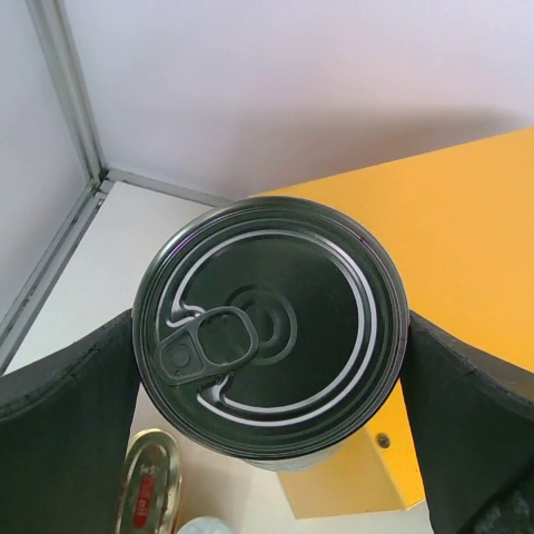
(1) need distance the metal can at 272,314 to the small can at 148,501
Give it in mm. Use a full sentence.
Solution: The direct distance between the metal can at 272,314 and the small can at 148,501 works out to 422 mm.
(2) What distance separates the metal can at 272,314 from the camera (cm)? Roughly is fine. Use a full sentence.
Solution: The z-distance from the camera to the metal can at 272,314 is 13 cm.
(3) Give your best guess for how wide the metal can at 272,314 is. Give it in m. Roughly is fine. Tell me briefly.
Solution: Width-wise, the metal can at 272,314 comes in at 0.08 m.
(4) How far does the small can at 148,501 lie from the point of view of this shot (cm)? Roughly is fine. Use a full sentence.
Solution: Relative to the camera, the small can at 148,501 sits at a depth of 46 cm.
